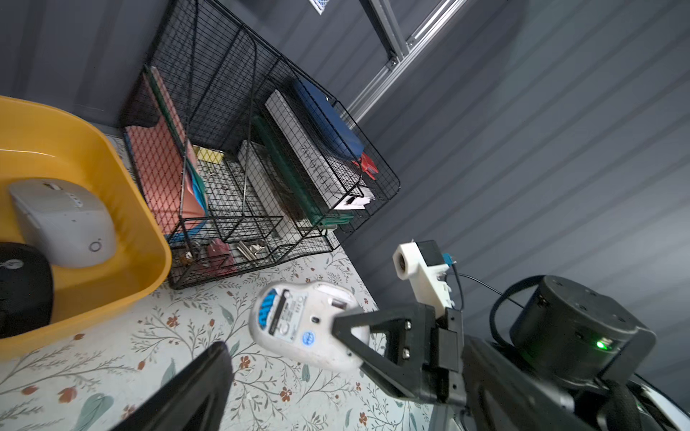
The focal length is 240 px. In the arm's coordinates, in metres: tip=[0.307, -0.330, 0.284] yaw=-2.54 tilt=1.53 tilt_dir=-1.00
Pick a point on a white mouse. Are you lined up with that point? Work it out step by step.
White mouse: pixel (63, 217)
Going straight down, the gripper lands: below the picture
Offset right in the picture ~ -0.193 m
Offset up in the picture ~ 0.152 m
Picture right, in the arm's axes = (cos(yaw), sin(yaw)) = (cos(-2.54), sin(-2.54)) = (-0.824, -0.566)
Picture up, in the arm's axes = (-sin(yaw), cos(yaw)) = (0.566, -0.824)
Move = offset right * picture right + offset up * picture up = -0.193 * (-0.824, -0.566) + 0.152 * (0.566, -0.824) = (0.245, -0.016) m
Goal = tip + move = (0.307, -0.330) + (0.245, -0.016) = (0.552, -0.346) m
Length of the move = sqrt(0.245**2 + (-0.016)**2) = 0.246 m
Lined up (within 0.02 m)? 0.246 >= 0.02, so no
